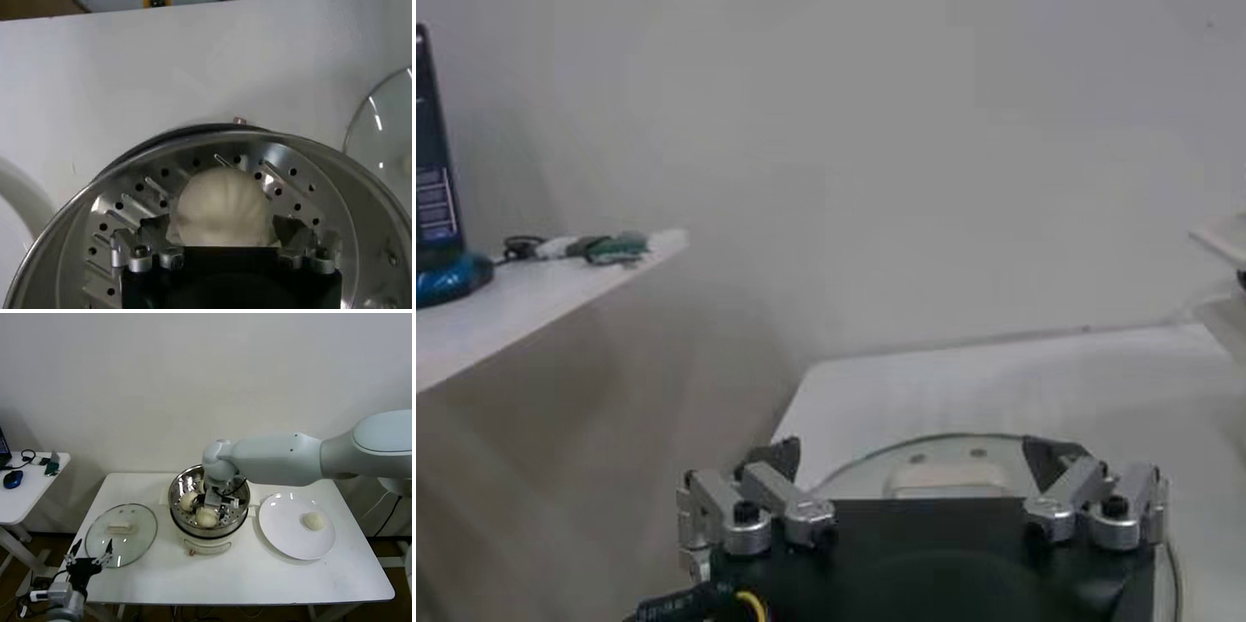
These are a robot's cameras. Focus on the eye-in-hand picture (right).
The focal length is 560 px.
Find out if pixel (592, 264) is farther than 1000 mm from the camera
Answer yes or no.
no
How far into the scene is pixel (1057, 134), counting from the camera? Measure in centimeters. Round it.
That's 60 cm.
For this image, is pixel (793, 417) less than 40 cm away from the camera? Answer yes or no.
no
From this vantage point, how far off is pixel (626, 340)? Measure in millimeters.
799 mm or so.
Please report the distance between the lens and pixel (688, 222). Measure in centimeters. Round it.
Looks like 73 cm.
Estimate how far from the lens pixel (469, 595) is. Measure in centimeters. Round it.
Around 104 cm.
